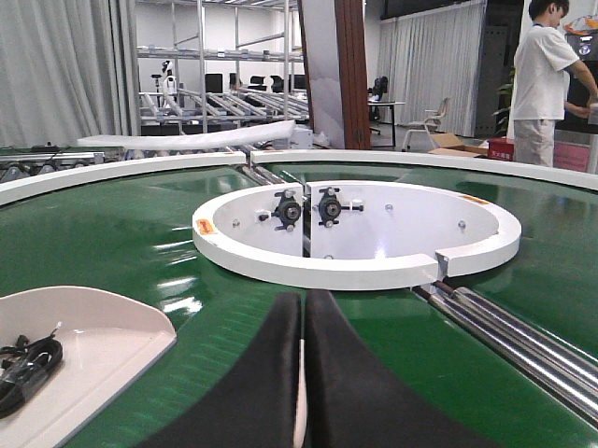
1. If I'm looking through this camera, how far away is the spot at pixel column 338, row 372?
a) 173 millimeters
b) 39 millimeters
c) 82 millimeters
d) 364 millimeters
c
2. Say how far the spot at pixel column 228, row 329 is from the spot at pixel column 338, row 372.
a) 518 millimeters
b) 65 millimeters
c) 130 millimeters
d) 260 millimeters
a
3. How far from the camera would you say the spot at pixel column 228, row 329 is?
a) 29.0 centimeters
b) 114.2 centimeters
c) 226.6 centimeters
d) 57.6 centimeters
d
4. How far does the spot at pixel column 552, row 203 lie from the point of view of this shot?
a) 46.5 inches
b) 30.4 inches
a
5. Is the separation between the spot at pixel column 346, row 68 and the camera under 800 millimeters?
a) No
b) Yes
a
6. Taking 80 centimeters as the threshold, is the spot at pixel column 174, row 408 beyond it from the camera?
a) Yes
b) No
b
